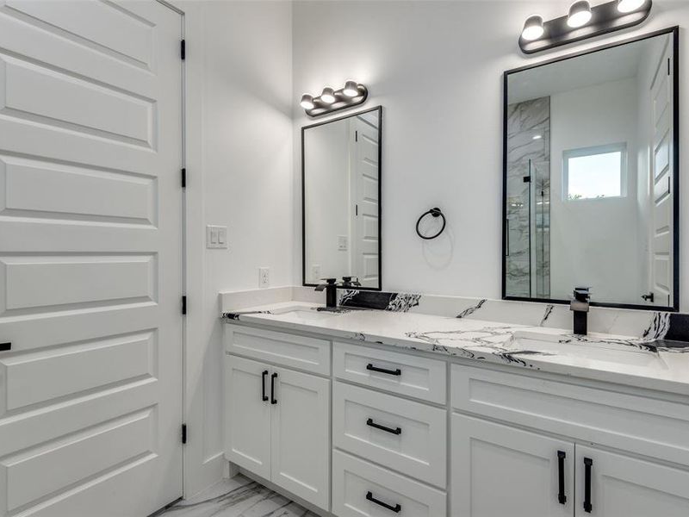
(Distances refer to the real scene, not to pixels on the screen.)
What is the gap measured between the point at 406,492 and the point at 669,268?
1300 millimetres

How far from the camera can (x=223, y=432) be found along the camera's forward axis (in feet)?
6.60

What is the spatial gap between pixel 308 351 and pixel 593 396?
1083mm

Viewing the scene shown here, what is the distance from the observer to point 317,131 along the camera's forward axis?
236 centimetres

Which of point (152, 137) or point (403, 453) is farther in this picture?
point (152, 137)

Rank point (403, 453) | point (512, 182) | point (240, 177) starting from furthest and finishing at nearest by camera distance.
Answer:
point (240, 177), point (512, 182), point (403, 453)

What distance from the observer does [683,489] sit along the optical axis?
88cm

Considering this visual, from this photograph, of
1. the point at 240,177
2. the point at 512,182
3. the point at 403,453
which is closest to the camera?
the point at 403,453

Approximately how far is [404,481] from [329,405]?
412 mm

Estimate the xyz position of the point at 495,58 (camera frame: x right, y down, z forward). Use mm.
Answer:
(730, -963, 1699)

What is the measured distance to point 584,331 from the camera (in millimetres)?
1390

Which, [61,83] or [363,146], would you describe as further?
[363,146]

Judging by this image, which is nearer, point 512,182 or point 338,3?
point 512,182

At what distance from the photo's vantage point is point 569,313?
1488mm

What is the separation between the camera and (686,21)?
4.23 ft

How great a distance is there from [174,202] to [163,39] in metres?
0.78

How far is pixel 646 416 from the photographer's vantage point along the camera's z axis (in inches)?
36.5

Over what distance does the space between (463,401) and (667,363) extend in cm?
61

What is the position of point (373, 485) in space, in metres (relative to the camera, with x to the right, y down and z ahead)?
(0.12, 0.90, 1.43)

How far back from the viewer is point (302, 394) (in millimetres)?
1651

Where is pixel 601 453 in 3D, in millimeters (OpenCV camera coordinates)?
(725, 549, 982)

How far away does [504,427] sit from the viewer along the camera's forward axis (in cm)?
113

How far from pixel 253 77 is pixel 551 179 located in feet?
5.84
